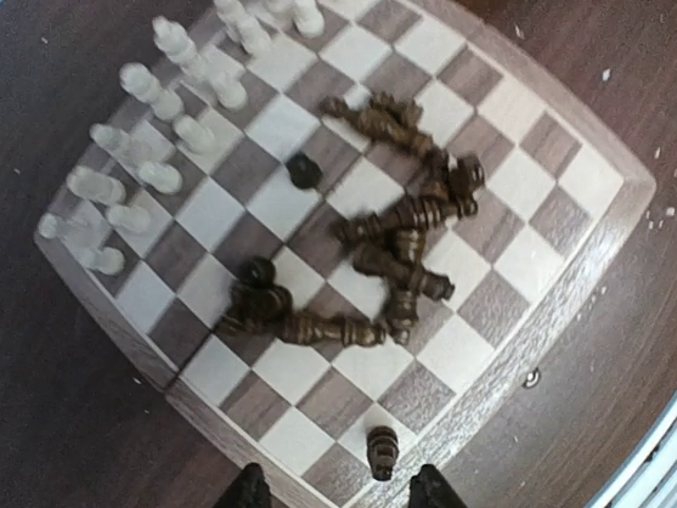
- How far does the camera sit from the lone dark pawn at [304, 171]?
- About 0.200 m
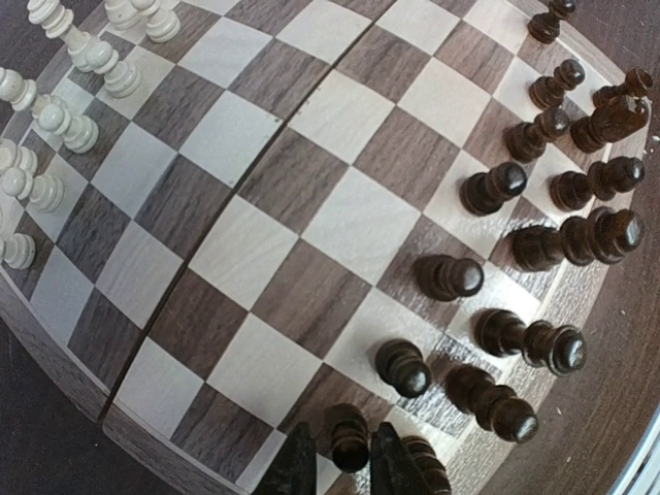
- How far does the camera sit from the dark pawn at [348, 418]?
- About 0.104 m
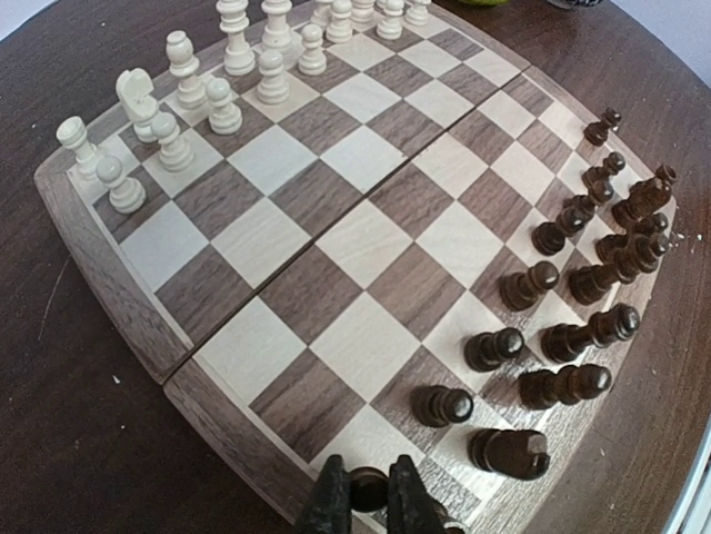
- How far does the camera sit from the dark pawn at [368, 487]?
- About 0.092 m
